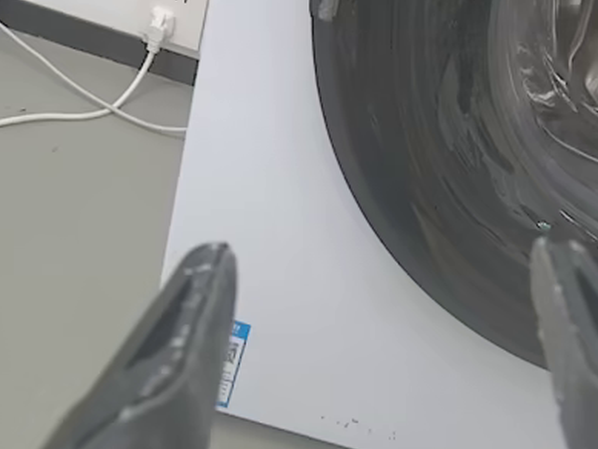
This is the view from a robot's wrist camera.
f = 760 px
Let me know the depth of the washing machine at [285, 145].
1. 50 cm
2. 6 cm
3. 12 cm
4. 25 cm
1.
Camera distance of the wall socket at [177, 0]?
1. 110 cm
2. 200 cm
1.
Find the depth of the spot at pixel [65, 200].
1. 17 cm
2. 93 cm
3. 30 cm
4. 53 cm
2.
